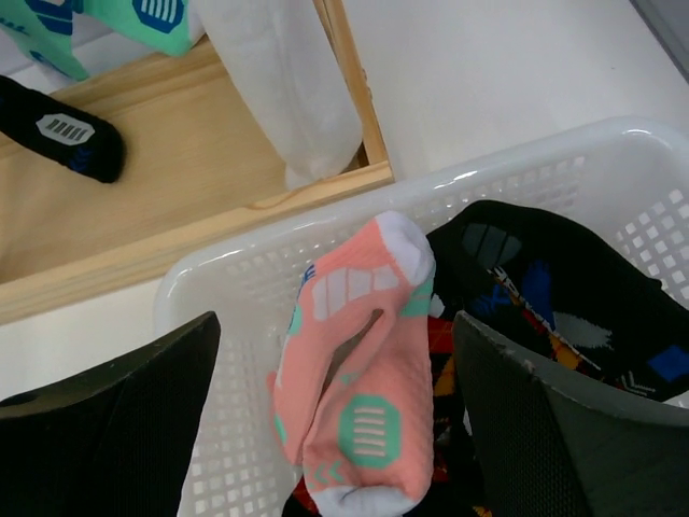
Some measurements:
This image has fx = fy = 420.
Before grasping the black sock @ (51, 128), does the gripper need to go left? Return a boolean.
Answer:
true
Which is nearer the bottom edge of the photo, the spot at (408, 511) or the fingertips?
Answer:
the spot at (408, 511)
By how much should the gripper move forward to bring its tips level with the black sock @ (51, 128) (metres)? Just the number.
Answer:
0.30
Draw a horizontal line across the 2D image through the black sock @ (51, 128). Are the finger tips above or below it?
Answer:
below
